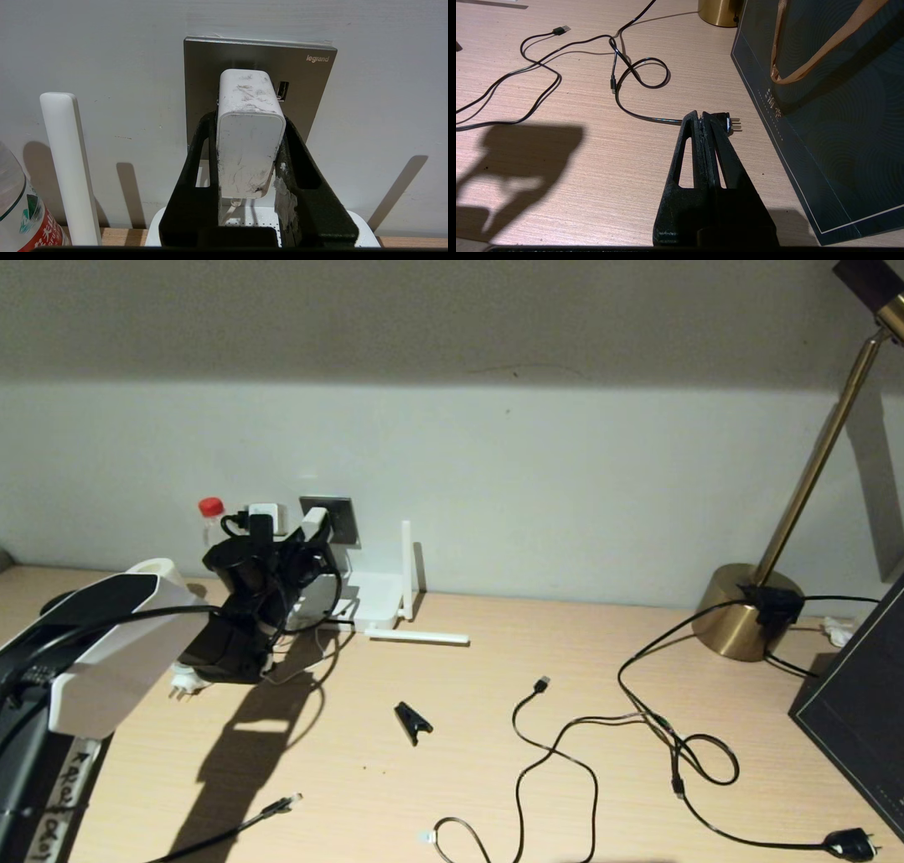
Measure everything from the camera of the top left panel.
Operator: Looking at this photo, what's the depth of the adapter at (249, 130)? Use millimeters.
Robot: 100 mm
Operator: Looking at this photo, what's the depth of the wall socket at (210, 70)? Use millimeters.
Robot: 142 mm
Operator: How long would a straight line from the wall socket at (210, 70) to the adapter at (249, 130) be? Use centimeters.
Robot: 5.9 cm
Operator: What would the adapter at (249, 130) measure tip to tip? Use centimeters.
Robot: 7.1 cm
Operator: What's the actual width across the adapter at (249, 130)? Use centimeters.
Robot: 3.0 cm
